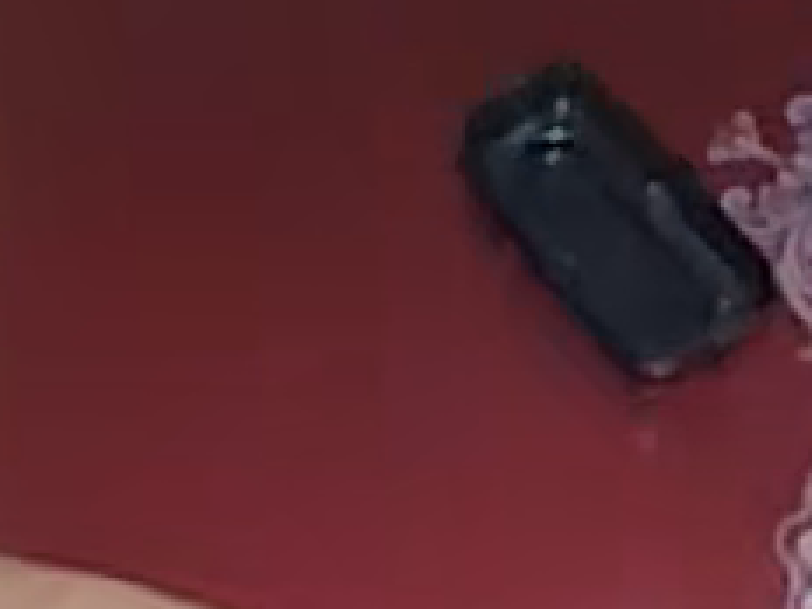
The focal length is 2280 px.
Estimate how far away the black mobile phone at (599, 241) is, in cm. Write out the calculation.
Edges: (496, 92), (725, 355)
True span across the line of sight ≈ 11.0 cm
Span in the image = √((725 − 496)² + (355 − 92)²) = 349 px
Depth = focal length × true span ÷ span in the image = 2280 × 11.0 ÷ 349 = 71.9 cm
